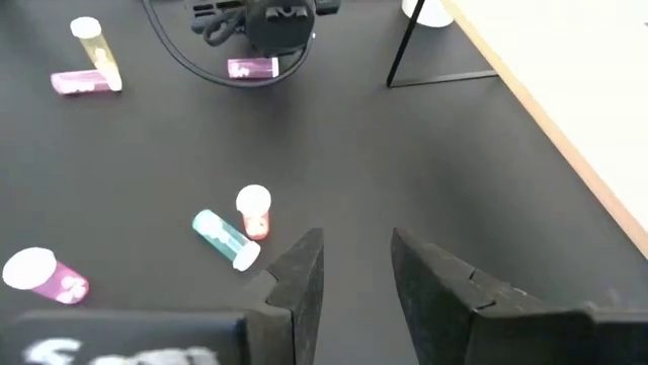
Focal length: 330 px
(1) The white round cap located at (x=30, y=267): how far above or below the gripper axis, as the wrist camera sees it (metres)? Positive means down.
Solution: 0.074
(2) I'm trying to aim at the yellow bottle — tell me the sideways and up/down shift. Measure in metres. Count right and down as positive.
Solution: -0.274, -0.093
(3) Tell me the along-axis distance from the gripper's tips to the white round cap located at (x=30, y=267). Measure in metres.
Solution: 0.089
